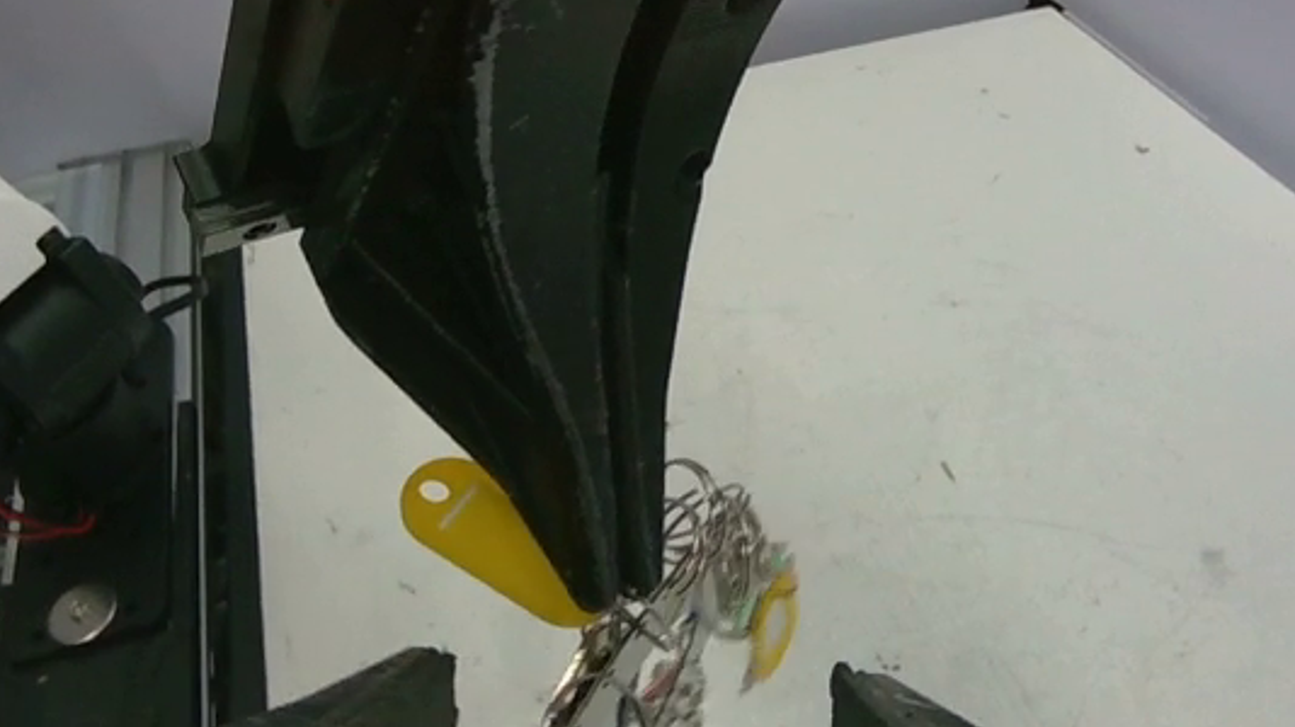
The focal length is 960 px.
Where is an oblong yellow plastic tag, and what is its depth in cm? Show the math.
Position in the image: (459, 514)
Opposite edges: (415, 471), (571, 627)
Apparent span = sqrt((571 - 415)^2 + (627 - 471)^2) = 221 px
Actual span: about 4.0 cm
Distance from the camera = focal length * actual span / apparent span = 960 * 4.0 / 221 = 17.4 cm
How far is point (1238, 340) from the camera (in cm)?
53.7
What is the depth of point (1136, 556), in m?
0.446
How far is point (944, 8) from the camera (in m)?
0.856
